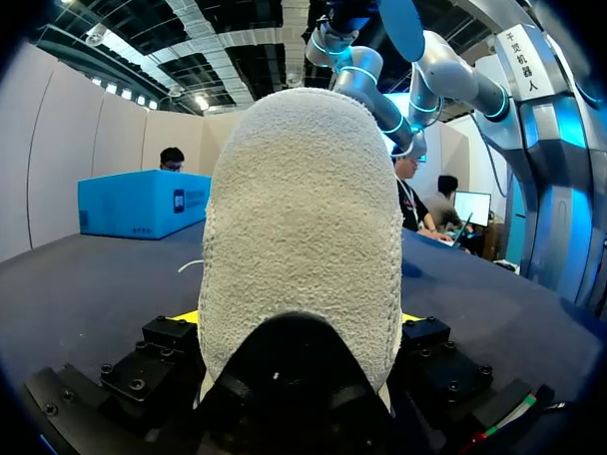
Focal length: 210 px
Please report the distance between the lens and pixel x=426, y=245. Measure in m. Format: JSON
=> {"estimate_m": 0.410}
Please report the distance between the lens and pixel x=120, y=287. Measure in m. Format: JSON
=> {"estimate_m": 0.156}
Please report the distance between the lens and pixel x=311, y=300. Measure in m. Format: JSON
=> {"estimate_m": 0.056}
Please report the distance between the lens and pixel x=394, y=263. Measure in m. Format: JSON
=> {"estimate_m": 0.062}
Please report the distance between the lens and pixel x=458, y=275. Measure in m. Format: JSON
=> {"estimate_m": 0.238}
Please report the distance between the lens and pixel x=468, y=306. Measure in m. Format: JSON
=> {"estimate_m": 0.156}
